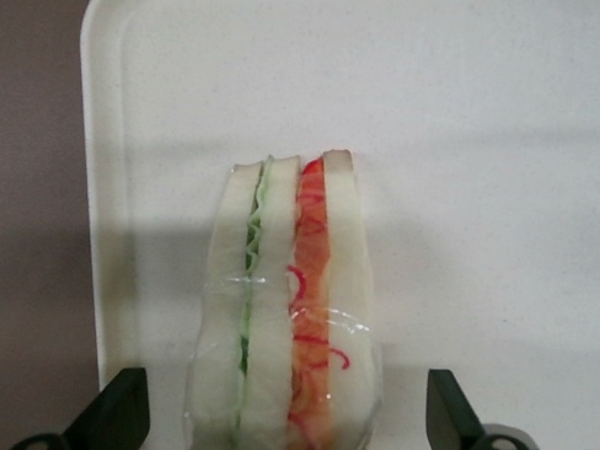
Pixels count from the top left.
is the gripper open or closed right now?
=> it's open
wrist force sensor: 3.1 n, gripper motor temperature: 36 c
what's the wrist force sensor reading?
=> the wrist force sensor reads 3.1 n.
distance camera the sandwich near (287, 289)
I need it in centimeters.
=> 14.6
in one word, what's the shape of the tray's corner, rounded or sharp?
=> rounded
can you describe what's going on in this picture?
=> a sandwich in clear plastic wrap is lying on a pale tray, with green and reddish-orange fillings showing between slices of white bread. two dark gripper fingers poke in at the bottom, one on each side of it. a strip of brownish surface shows along the left.
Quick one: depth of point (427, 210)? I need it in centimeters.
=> 18.9
